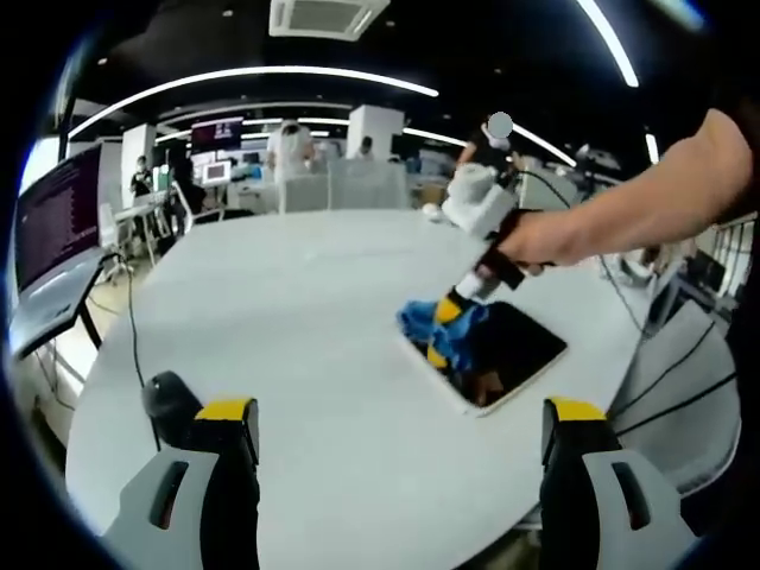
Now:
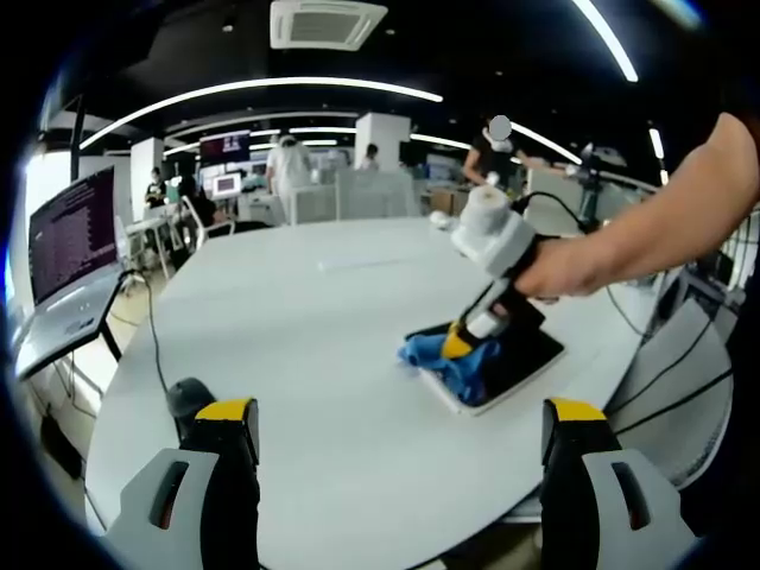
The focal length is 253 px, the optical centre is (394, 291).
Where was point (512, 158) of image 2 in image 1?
[507, 157]
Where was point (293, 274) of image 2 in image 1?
[282, 263]
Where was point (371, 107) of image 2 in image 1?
[365, 99]
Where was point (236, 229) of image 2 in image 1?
[226, 217]
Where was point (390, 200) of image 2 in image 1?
[381, 191]
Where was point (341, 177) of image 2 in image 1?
[333, 167]
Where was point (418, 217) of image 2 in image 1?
[409, 210]
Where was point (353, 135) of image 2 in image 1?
[345, 127]
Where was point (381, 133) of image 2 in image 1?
[375, 126]
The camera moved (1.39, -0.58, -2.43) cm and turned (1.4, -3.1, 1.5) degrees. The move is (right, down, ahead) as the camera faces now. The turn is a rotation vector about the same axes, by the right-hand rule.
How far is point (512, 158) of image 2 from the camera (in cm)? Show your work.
Match in image 1: (507, 157)
Lens distortion: too large to triangulate
Depth ≈ 158.5 cm
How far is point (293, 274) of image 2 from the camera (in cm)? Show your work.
Match in image 1: (282, 263)
Lens distortion: too large to triangulate
Depth ≈ 57.3 cm
